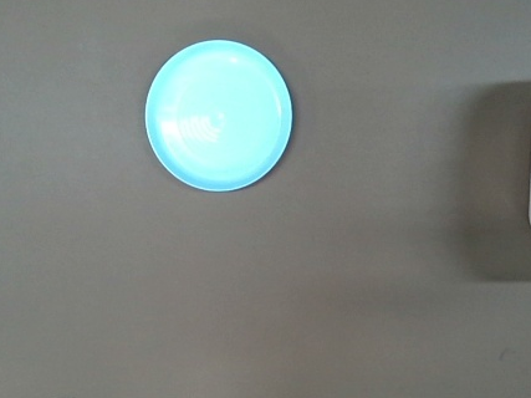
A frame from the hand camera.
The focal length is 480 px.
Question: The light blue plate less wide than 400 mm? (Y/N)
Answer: Y.

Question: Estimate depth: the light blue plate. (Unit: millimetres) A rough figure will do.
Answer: 615

